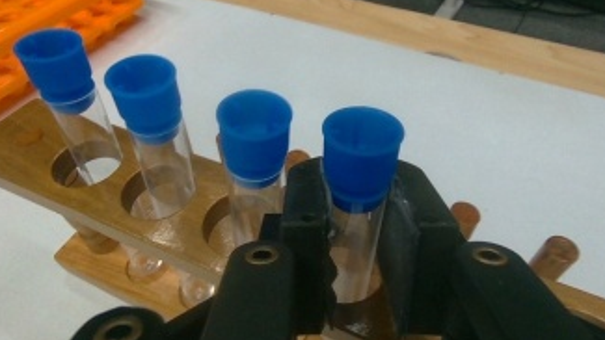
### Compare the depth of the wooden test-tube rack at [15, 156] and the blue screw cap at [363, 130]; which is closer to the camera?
blue screw cap

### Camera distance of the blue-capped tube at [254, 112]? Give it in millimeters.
89

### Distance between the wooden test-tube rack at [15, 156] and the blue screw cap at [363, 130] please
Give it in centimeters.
12

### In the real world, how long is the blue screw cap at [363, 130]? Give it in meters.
0.02

